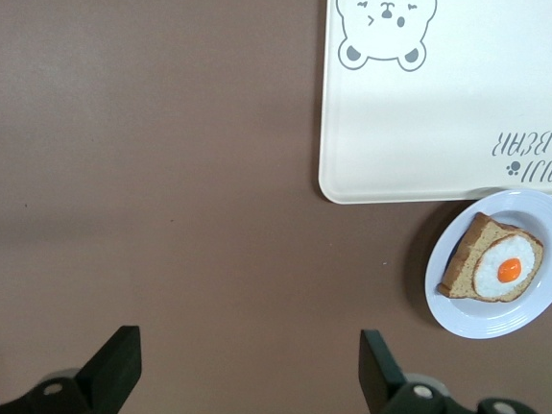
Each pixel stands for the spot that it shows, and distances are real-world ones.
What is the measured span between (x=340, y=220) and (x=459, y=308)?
0.21m

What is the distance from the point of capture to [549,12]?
0.43 metres

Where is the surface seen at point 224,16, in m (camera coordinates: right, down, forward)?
(-0.053, -0.196, 0.381)

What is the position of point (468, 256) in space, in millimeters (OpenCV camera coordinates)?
(240, 62, 463)

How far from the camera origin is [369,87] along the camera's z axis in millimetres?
424

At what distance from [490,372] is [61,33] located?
73.9cm

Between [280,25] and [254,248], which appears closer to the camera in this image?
[280,25]

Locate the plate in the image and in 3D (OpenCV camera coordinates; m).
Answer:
(472, 314), at (0.275, 0.150, 0.517)

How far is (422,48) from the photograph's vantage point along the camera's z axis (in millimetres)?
421

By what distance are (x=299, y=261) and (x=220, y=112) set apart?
207mm

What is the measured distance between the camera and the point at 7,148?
15.14 inches

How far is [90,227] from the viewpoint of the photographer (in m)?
0.42

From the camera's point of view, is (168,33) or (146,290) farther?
(146,290)

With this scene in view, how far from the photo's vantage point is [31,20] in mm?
355

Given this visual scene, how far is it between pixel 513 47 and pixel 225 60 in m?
0.34

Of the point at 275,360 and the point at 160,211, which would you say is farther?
the point at 275,360

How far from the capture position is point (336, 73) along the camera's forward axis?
0.41 metres

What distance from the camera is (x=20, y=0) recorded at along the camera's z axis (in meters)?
0.35
